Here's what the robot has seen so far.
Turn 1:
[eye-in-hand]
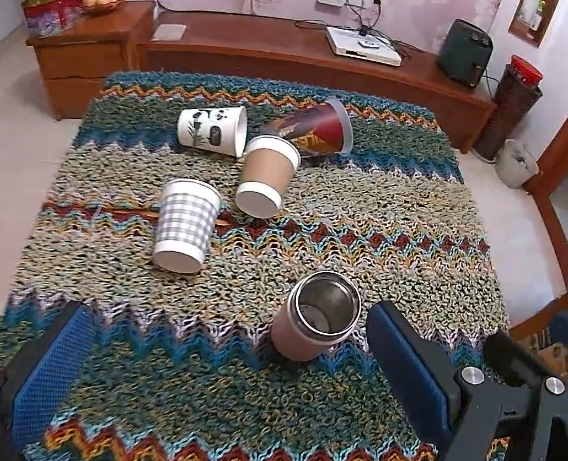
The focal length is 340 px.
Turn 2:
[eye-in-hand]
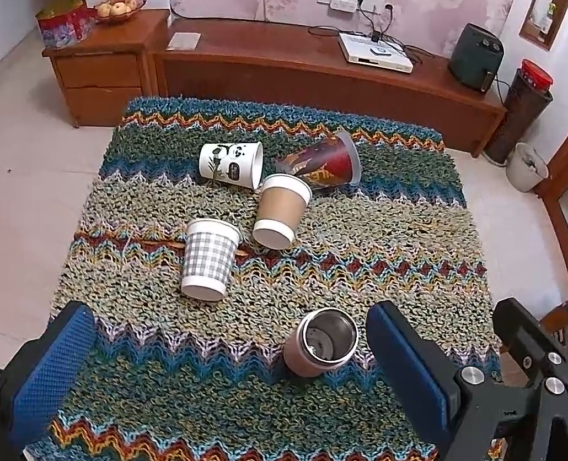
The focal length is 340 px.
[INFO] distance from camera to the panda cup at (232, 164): 18.6 in.
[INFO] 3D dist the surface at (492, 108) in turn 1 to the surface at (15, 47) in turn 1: 123.4 in.
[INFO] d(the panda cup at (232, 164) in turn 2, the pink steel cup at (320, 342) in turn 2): 10.6 in.
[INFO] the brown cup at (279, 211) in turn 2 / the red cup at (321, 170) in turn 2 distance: 4.1 in.
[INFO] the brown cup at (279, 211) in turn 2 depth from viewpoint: 17.0 in.
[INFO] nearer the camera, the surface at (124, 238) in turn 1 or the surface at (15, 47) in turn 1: The surface at (124, 238) in turn 1.
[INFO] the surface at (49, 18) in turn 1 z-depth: 34.5 in.
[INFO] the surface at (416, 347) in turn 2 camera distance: 3.5 in.
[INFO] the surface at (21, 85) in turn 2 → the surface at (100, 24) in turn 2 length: 37.2 in.
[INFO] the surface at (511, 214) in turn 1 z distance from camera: 60.3 in.
